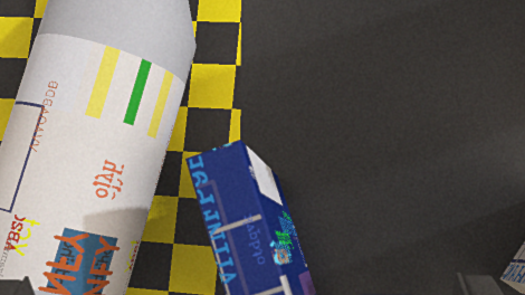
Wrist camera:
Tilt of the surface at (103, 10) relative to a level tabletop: 11°
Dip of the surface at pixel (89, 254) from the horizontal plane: 49°
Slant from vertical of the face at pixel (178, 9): 18°
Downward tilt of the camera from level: 76°
